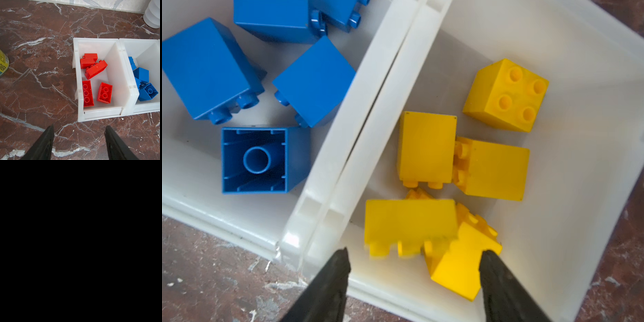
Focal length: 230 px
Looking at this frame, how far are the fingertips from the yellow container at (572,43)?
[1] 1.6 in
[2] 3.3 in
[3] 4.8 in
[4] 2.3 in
3
